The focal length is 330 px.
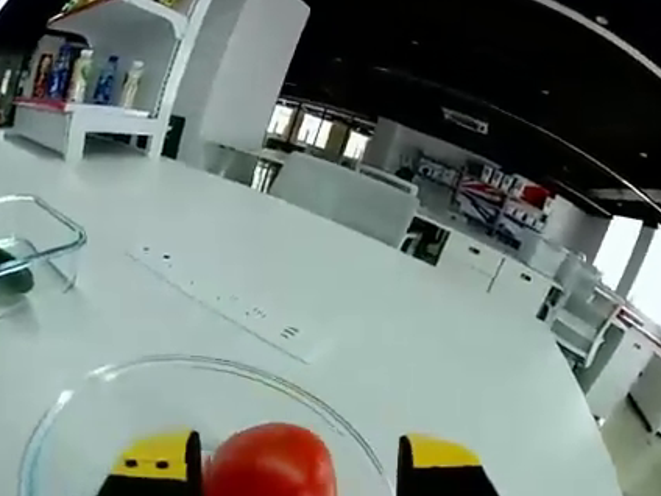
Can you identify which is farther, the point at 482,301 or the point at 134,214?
the point at 482,301

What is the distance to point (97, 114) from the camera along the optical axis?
2.478ft

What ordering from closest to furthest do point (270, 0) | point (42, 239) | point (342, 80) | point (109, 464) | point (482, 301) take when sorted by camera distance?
point (109, 464), point (42, 239), point (482, 301), point (270, 0), point (342, 80)

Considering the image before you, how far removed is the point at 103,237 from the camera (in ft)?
1.348

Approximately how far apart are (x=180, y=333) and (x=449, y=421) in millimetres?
319

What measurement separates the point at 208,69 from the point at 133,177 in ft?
7.781

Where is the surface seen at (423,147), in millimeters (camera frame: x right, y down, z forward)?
(1730, -1881, 5744)

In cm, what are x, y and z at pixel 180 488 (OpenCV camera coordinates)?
(-3.9, 6.4, 6.3)

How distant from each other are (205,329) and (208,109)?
9.311 ft

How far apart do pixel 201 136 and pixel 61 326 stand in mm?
2859

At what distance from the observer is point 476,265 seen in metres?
2.017

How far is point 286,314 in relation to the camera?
0.420 meters

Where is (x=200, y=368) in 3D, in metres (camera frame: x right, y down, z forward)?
(-0.120, 0.111, 0.272)

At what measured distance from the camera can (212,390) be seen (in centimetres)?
25.3

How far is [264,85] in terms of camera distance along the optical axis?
3.171 metres

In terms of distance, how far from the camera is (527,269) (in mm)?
1934

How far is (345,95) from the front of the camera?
5281mm

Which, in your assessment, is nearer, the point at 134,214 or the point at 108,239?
the point at 108,239

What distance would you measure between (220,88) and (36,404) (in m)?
3.046

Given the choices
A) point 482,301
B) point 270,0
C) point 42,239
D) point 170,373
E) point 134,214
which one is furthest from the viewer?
point 270,0

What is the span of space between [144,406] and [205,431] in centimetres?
5.3

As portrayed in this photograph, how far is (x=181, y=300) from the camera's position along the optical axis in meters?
0.357

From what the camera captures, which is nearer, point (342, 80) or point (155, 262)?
point (155, 262)
